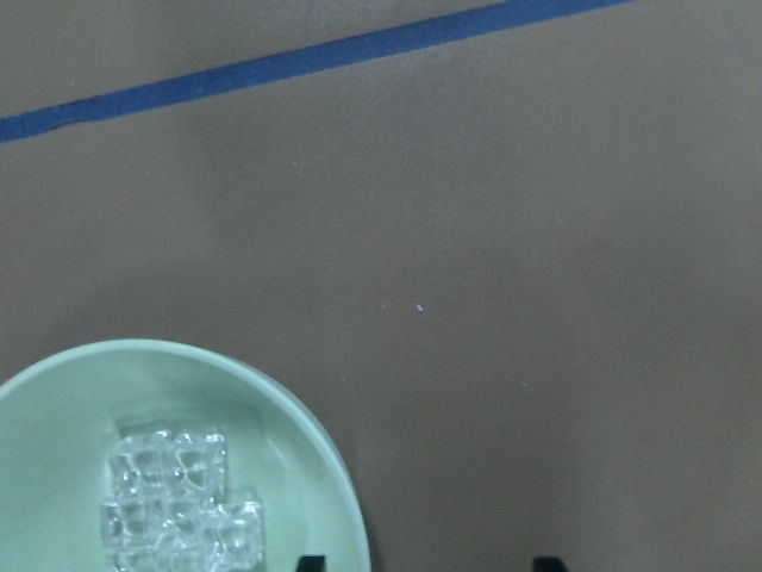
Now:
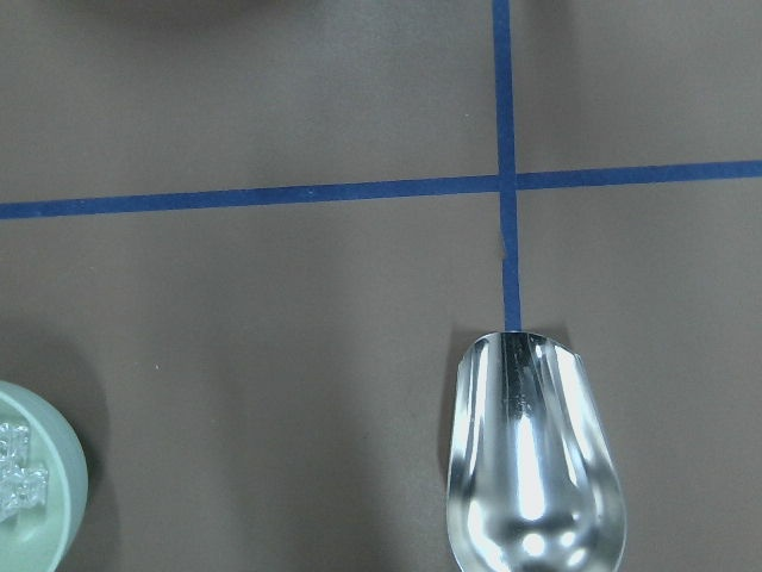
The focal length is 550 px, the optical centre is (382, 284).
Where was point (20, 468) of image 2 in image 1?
[217, 505]
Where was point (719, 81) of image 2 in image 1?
out of view
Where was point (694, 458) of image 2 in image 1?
out of view
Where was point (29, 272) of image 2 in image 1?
[195, 187]
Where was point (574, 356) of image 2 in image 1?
out of view
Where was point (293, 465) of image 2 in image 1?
[672, 439]
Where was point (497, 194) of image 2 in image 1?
out of view
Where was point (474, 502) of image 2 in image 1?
out of view
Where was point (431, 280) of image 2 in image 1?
out of view
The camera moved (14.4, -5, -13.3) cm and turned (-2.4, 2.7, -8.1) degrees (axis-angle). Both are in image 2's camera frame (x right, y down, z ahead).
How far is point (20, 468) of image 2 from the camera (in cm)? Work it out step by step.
Match in image 1: (217, 505)
Lens distortion: small
Corrected for the turn = (217, 505) rotated by (2.4, -2.7, 8.1) degrees = (163, 455)
Parallax in x = 163 - 20 = 143 px
Pixels from centre = 163 - 382 = -219 px
Depth = (focal length * move right - pixels from centre * move ahead) / parallax = (550 * 14.4 - (-219) * (-13.3)) / 143 = (7920 - 2912.7) / 143 = 5007.3 / 143 = 35.0 cm
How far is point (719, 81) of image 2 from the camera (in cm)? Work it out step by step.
Match in image 1: out of view, so can't triangulate
Depth by eye ~ 32.4 cm
